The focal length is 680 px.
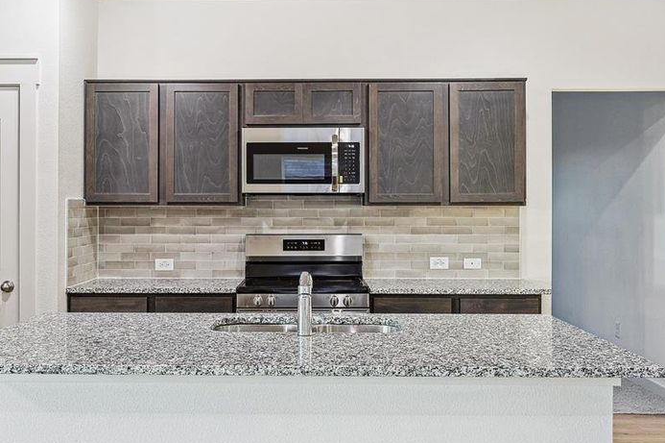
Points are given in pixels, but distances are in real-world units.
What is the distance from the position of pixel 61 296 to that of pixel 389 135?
2123 mm

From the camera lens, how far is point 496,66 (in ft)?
14.7

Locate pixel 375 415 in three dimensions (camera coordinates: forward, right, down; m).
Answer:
(2.11, 0.13, 0.59)

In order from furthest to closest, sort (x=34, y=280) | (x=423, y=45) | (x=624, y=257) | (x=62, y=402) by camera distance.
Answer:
(x=624, y=257)
(x=423, y=45)
(x=34, y=280)
(x=62, y=402)

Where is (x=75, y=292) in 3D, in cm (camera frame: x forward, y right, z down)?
(382, -146, 40)

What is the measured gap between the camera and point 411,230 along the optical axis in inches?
179

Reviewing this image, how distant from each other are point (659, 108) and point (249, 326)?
3.69 m

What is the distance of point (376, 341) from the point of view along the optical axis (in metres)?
2.25

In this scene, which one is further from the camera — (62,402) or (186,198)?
(186,198)

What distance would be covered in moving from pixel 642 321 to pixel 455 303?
209 centimetres

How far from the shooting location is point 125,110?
4113 mm

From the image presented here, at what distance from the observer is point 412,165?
4.17m

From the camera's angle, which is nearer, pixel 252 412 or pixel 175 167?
pixel 252 412

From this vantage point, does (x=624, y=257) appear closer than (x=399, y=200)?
No

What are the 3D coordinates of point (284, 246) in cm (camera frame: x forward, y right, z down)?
(444, -31, 16)

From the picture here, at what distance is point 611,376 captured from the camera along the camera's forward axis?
6.47 feet

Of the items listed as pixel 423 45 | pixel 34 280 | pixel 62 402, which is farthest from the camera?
pixel 423 45

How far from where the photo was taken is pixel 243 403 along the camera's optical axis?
2.10m

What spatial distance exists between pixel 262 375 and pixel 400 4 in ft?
10.5

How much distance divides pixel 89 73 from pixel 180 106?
662 millimetres

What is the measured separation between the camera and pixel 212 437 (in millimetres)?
2098

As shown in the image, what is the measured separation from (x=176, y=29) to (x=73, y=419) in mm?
3021

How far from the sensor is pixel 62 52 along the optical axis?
373 centimetres
